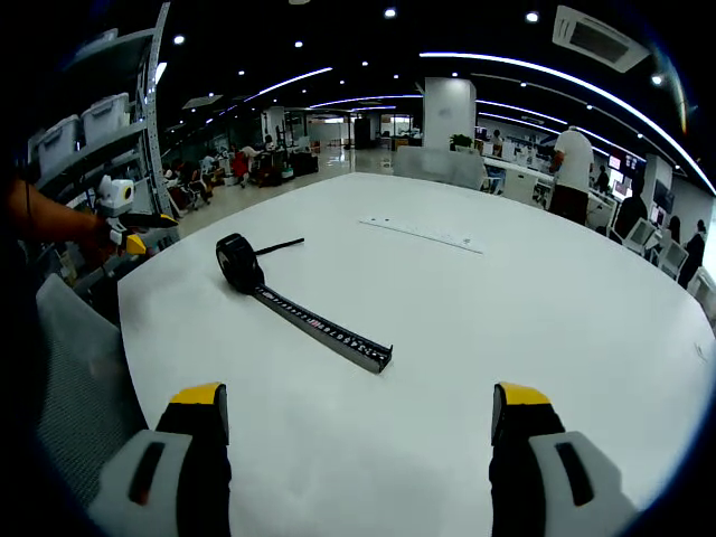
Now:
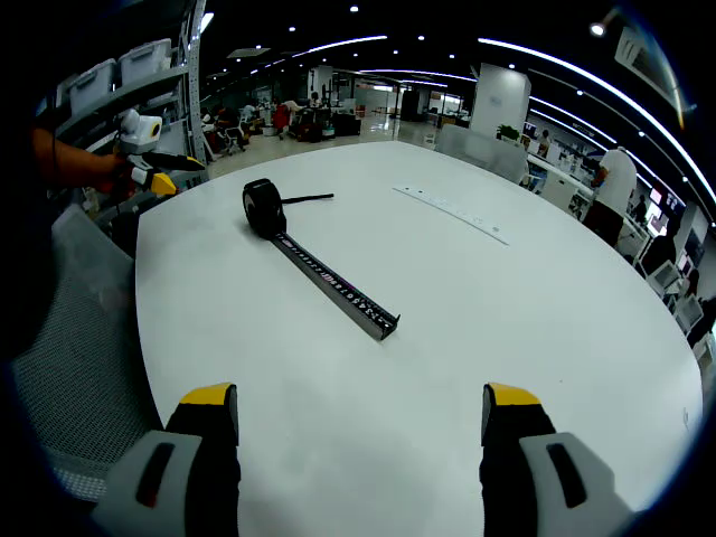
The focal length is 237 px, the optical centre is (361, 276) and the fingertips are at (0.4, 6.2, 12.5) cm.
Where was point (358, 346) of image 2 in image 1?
[356, 381]
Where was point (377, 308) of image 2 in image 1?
[369, 343]
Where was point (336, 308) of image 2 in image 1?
[328, 350]
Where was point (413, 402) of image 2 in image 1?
[421, 423]
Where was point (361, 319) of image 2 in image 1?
[356, 356]
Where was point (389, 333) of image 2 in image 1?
[385, 364]
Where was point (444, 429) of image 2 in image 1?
[454, 440]
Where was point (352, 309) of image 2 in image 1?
[345, 348]
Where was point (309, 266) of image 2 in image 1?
[294, 315]
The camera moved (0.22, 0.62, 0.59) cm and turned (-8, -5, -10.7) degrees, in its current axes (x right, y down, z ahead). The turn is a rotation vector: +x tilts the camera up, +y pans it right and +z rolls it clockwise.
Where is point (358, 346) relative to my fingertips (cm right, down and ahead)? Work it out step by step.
Same point in image 1: (356, 381)
Lens distortion: small
With the camera's turn undone = (356, 381) rotated by (8, 5, 10.7) degrees = (361, 343)
Disparity in x = 361 - 358 = 3 px, too small to triangulate
Depth: about 23.5 cm
Right of the camera: about -0.3 cm
Down from the camera: about 7.1 cm
Offset = (right, down, depth) - fingertips = (-0.3, 7.1, 23.5) - (0.4, 6.2, 12.5) = (-0.7, 0.9, 11.0) cm
Between the fingers? no
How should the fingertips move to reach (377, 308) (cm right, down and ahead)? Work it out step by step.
Same point in image 1: (369, 343)
Lens distortion: small
With the camera's turn undone = (369, 343) rotated by (8, 5, 10.7) degrees = (380, 311)
Disparity in x = 380 - 377 = 3 px, too small to triangulate
Depth: about 25.5 cm
Right of the camera = (x - centre x) * depth / focal length = (377 - 361) * 25.5 / 237 = 1.7 cm
Down from the camera = (y - centre y) * depth / focal length = (308 - 276) * 25.5 / 237 = 3.4 cm
Offset = (right, down, depth) - fingertips = (1.7, 3.4, 25.5) - (0.4, 6.2, 12.5) = (1.3, -2.8, 13.0) cm
Between the fingers? no
